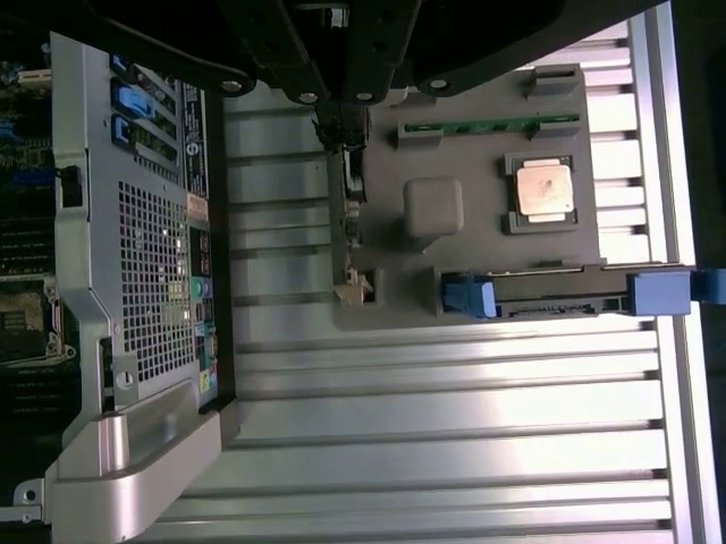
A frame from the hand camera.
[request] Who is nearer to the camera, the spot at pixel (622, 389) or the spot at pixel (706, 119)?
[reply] spot at pixel (622, 389)
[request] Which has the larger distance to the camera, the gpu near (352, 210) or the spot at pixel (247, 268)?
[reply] spot at pixel (247, 268)
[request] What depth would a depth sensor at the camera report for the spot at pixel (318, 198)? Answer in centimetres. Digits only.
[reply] 37.7
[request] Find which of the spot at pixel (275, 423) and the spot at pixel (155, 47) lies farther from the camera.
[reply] spot at pixel (275, 423)
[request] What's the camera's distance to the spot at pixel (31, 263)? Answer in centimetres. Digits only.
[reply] 36.2
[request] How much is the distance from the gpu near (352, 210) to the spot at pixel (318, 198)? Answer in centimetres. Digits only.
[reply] 8.6
